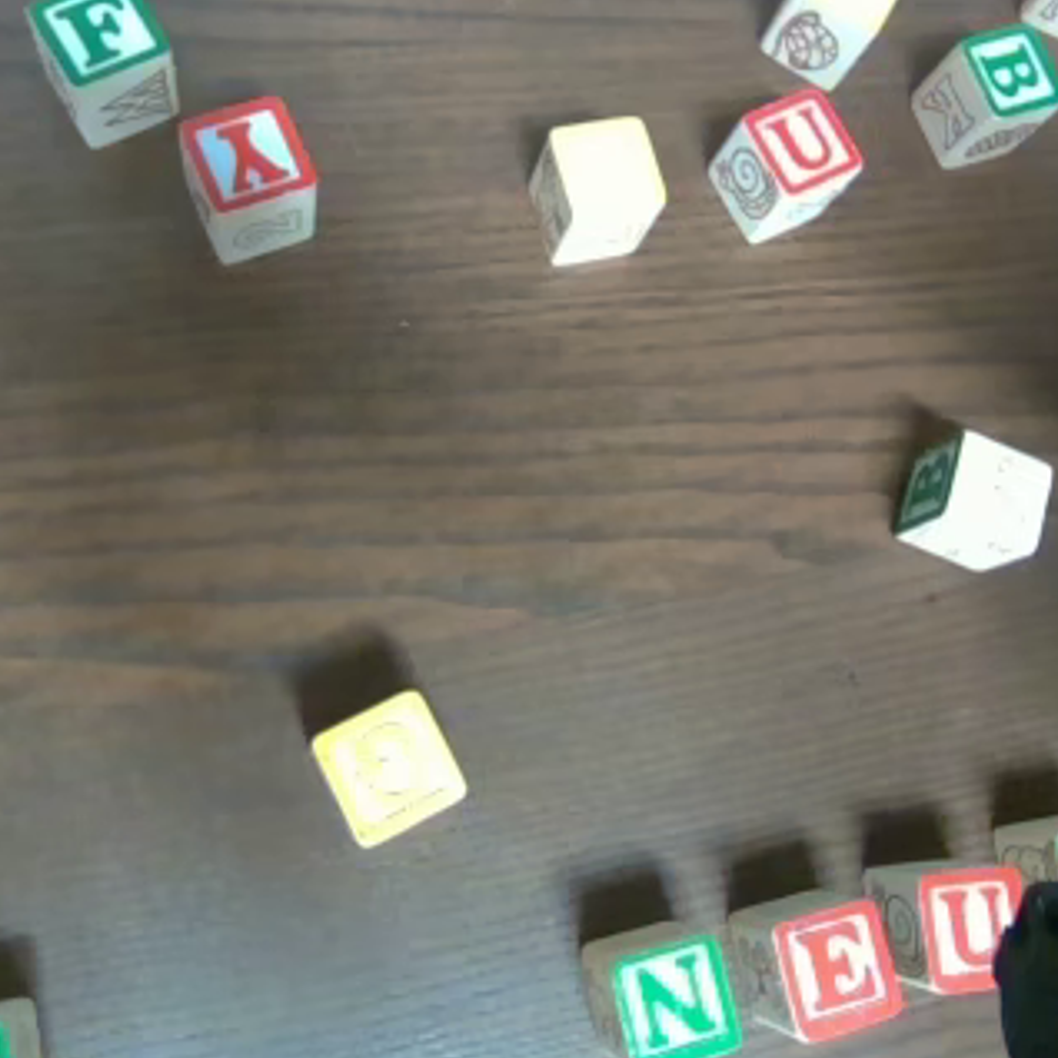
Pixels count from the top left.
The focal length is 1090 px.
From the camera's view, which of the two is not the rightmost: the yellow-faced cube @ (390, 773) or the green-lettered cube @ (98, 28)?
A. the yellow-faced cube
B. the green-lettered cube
B
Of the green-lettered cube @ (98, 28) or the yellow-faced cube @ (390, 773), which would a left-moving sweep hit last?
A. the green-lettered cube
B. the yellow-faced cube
A
